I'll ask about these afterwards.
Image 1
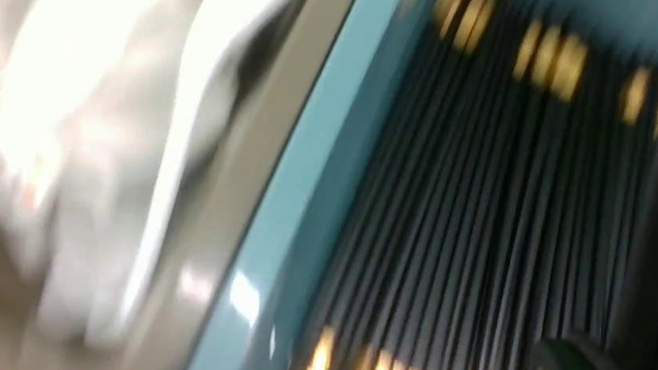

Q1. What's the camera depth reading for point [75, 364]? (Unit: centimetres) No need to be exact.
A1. 22

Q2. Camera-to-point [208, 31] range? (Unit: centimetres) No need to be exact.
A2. 27

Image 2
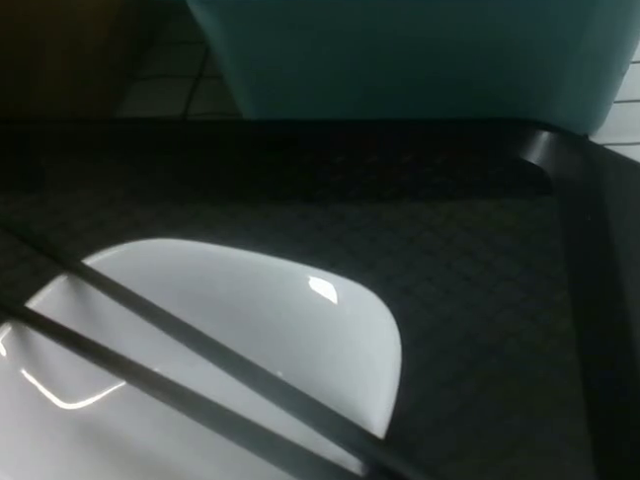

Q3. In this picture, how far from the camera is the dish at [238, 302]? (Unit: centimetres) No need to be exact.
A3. 31

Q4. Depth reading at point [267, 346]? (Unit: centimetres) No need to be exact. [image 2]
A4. 30

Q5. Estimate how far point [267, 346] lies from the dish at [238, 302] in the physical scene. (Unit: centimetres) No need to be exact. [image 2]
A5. 2

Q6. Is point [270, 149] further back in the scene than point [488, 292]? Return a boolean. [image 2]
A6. true

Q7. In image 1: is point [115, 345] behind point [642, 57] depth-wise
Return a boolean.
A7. false

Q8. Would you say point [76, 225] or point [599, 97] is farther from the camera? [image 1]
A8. point [599, 97]

